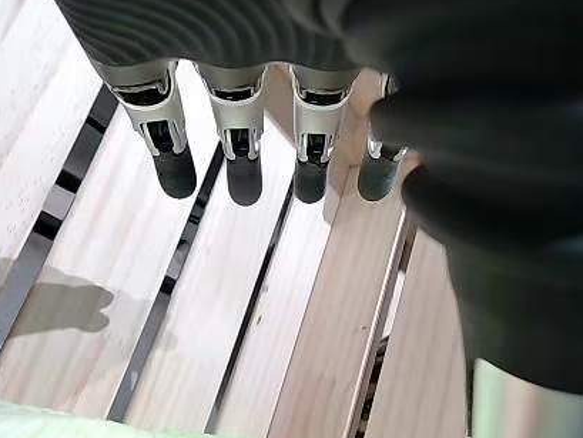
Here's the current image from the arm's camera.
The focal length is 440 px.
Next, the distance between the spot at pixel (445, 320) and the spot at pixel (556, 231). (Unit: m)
My estimate is 0.255 m.
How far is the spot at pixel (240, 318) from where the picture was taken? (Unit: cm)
It's roughly 28.1 cm from the lens.
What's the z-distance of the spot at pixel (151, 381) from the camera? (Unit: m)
I'd say 0.230 m.
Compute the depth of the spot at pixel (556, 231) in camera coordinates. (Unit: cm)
Depth: 5.3 cm.
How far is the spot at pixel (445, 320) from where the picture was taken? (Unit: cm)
Close to 28.9 cm.
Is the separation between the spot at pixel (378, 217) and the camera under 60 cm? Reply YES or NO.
YES.
